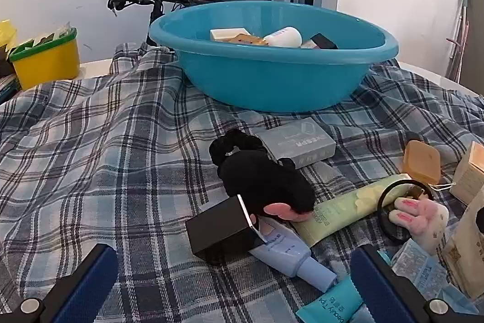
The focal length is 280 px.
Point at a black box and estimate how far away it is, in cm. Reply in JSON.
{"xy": [223, 232], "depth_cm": 16.3}
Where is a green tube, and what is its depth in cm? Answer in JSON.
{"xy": [332, 216], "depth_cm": 19.6}
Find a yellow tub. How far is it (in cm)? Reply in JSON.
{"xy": [51, 61], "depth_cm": 40.0}
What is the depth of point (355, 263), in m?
0.10
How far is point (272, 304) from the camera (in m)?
0.16
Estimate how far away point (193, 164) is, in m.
0.25
